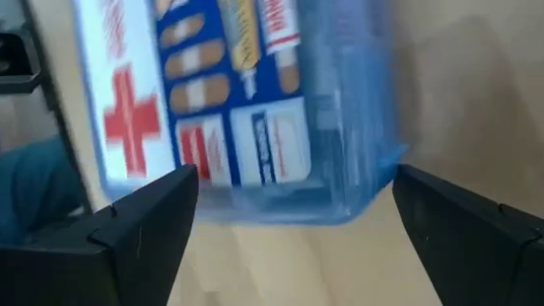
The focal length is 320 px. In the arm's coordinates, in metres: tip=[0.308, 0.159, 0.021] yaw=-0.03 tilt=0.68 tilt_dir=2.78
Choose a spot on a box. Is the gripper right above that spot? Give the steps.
Box: at (235, 79)
Going straight down, the gripper lands at: (304, 182)
Error right in the image ≈ -0.014 m
Error up in the image ≈ 0.035 m
Image right, in the arm's axes = (cos(yaw), sin(yaw)) = (cos(-0.03), sin(-0.03)) = (1.000, -0.030)
Image up, in the arm's axes = (-sin(yaw), cos(yaw)) = (0.030, 1.000)
Move = error right × image right + error up × image up = -0.014 × (1.000, -0.030) + 0.035 × (0.030, 1.000) = (-0.013, 0.035) m
Target = tip + move = (0.308, 0.159) + (-0.013, 0.035) = (0.295, 0.194) m
Distance to move = √((-0.013)² + 0.035²) = 0.037 m
Lined up (within 0.02 m)? 0.037 ≥ 0.02, so no
